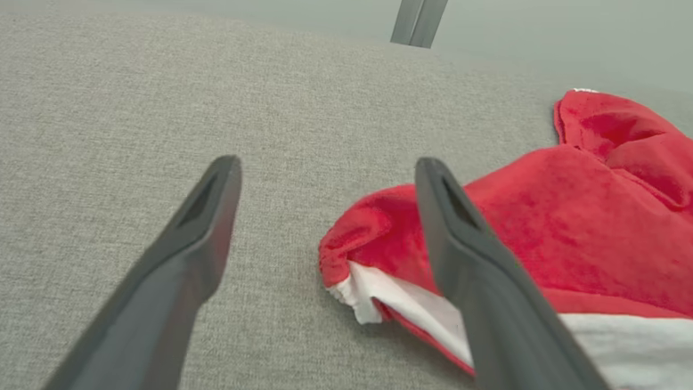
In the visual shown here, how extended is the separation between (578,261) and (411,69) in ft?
0.80

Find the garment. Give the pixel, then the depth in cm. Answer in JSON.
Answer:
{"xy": [599, 241], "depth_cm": 19.3}

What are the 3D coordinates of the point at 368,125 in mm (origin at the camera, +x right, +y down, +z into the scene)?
(15, -48, 297)

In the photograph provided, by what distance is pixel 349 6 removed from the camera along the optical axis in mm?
697

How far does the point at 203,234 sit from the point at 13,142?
21.5 cm

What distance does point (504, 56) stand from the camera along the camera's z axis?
77.8 centimetres

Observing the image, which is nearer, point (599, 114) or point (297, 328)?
point (297, 328)

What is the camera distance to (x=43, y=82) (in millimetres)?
263

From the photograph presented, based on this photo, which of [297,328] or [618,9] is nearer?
[297,328]

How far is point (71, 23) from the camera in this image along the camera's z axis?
330 millimetres

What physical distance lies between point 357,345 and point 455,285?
116mm

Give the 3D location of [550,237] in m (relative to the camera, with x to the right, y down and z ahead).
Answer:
(0.087, 0.017, 0.193)

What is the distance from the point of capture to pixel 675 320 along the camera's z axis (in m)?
0.18

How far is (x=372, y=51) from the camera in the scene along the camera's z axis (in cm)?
40.8

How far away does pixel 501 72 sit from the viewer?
1.403 ft

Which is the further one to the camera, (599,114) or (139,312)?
(599,114)

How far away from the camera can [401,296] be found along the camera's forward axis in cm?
18.0

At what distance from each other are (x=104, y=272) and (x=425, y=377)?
0.468 feet
